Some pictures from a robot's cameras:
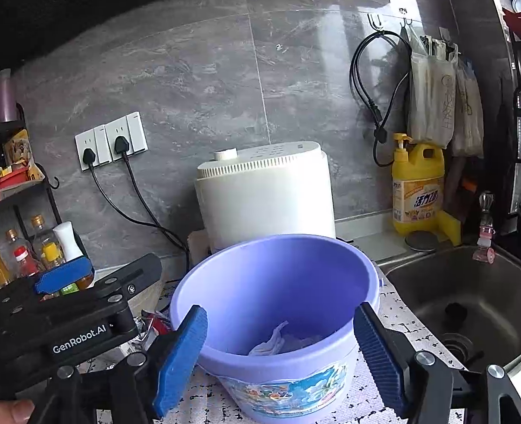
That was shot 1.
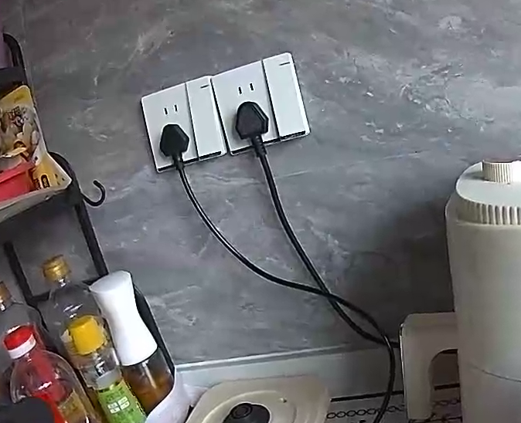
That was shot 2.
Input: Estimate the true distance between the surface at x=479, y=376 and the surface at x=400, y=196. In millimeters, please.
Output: 226 mm
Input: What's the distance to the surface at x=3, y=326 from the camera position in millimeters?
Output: 533 mm
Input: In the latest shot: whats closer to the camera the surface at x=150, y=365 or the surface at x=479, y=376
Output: The surface at x=479, y=376
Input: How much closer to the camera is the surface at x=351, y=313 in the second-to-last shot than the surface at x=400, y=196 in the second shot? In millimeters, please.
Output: 222 mm
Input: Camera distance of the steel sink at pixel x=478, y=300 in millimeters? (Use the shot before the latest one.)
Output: 443 mm
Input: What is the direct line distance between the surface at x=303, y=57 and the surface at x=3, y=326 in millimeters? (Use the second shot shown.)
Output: 466 mm
